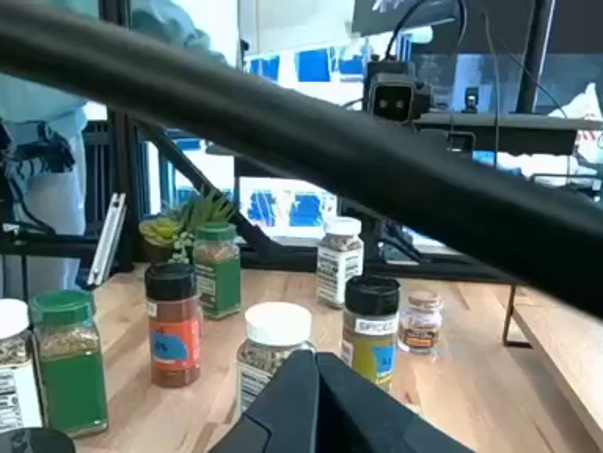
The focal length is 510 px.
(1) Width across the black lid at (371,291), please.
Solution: 4cm
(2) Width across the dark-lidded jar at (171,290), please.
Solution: 4cm
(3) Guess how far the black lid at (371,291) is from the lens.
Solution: 40cm
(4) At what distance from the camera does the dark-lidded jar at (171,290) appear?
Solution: 43cm
